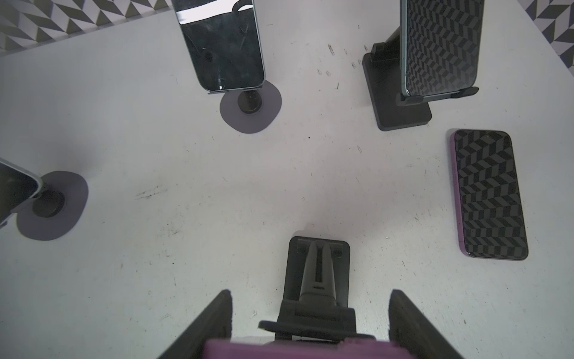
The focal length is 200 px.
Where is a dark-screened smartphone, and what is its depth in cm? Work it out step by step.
Pixel: (487, 193)
Edge pixels: (480, 130), (495, 258)
Size in the image = sqrt((495 - 480)**2 + (258 - 130)**2) = 129 px
True size ~ 14.5 cm
Depth = focal length * true size / size in the image = 200 * 14.5 / 129 = 22.5 cm
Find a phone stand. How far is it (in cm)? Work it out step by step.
Pixel: (389, 99)
Edge pixels: (376, 43), (407, 127)
Size in the image = sqrt((407 - 376)**2 + (127 - 43)**2) = 90 px
True size ~ 11.6 cm
Depth = focal length * true size / size in the image = 200 * 11.6 / 90 = 25.8 cm
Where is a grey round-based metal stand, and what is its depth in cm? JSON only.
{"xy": [254, 122], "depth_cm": 27.4}
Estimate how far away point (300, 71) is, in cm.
29.5
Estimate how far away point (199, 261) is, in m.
0.232
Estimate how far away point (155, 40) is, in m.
0.319
